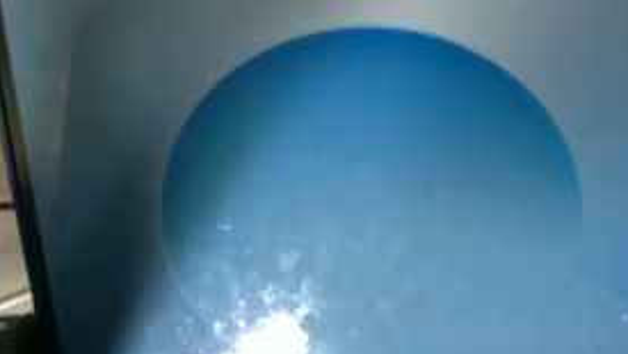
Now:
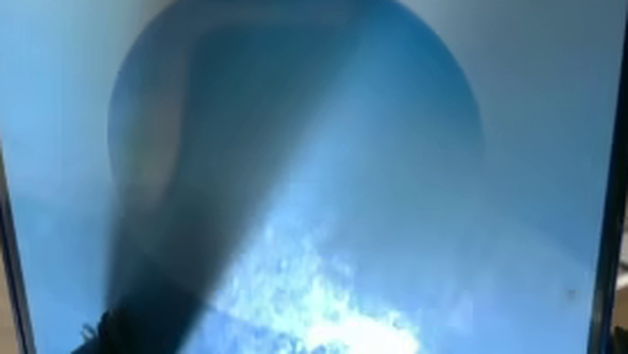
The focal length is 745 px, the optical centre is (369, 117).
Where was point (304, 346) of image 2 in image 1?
moved
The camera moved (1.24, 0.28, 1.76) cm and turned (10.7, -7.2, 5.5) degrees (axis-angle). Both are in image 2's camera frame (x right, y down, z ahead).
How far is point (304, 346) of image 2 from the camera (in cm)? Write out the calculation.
Match in image 1: it moved, so can't triangulate
Depth by eye ≈ 9.4 cm
